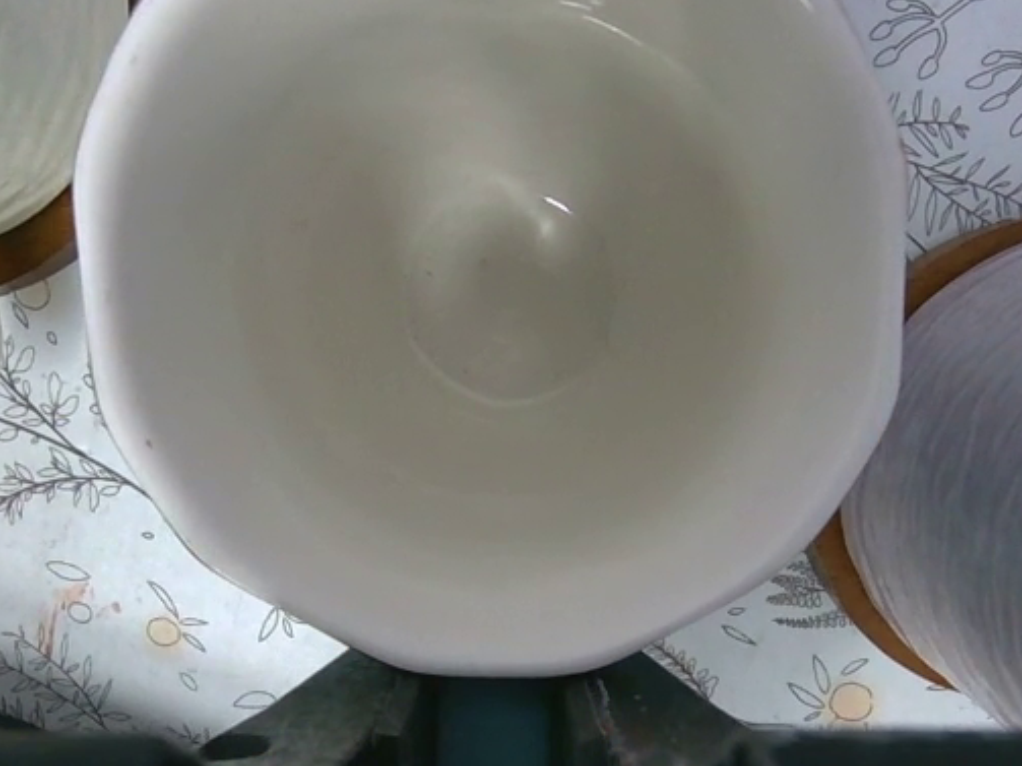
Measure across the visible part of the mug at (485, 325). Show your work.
True span ~ 7.9 cm
Endpoints: (88, 325), (899, 325)
Span in the image = 899 - 88 = 811 px
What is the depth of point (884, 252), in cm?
8.4
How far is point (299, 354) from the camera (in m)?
0.101
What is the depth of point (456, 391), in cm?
12.0
